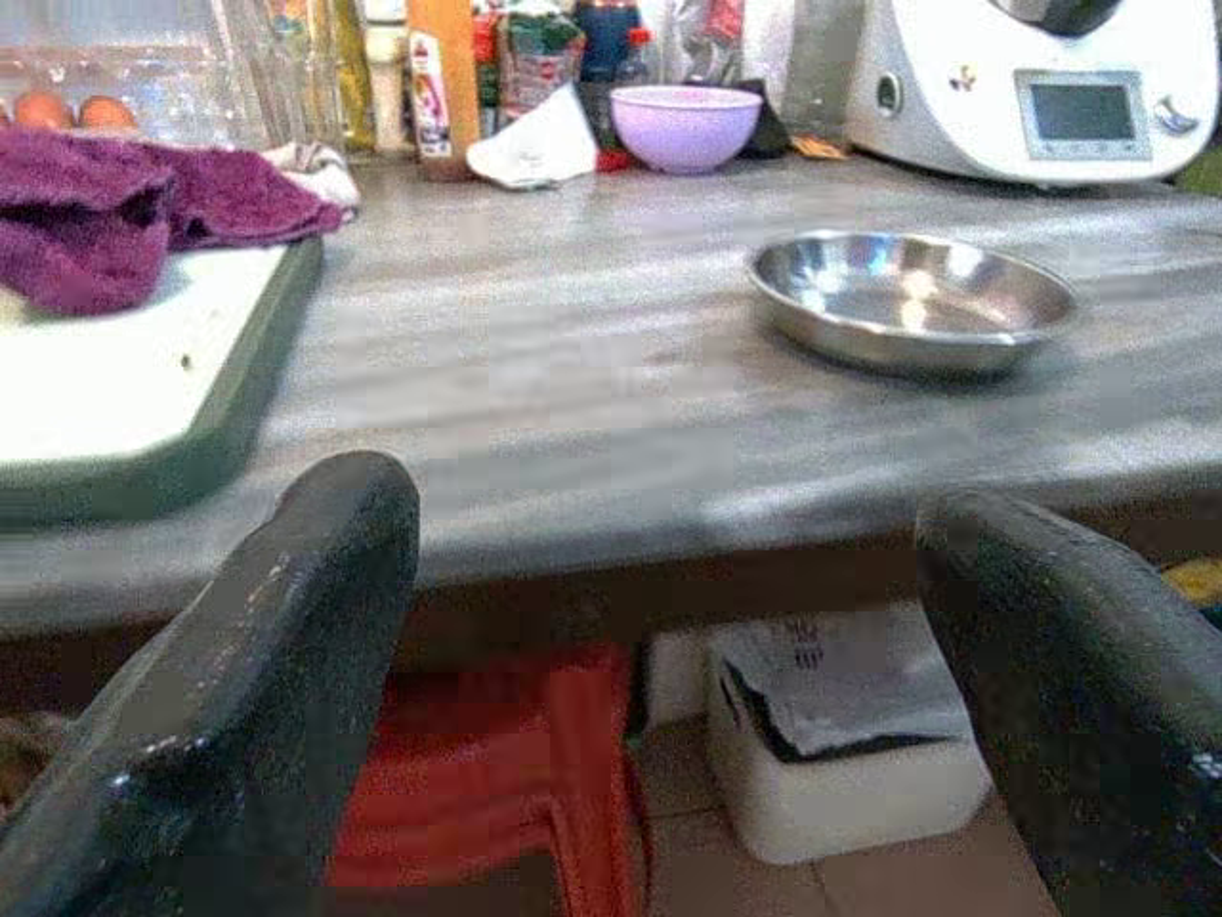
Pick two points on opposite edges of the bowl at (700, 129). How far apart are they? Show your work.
True size ≈ 12.1 cm
Opposite edges: (617, 129), (753, 129)
Apparent size = 753 − 617 = 136 px
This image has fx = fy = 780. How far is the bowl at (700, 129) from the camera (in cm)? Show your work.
Depth = focal length × true size / apparent size = 780 × 12.1 / 136 = 69.4 cm
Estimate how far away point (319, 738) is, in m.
0.07
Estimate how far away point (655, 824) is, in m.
0.91
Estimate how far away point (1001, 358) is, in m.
0.32
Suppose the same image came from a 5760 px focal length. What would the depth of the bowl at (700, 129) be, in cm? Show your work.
Depth = focal length × true size / apparent size = 5760 × 12.1 / 136 = 512.5 cm
